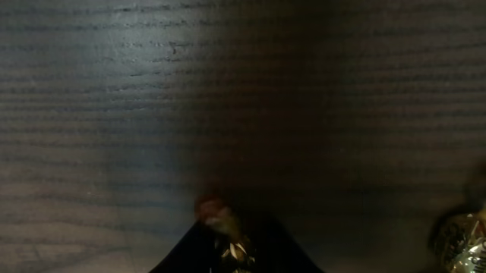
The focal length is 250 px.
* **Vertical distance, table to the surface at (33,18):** 0 cm
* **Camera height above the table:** 8 cm
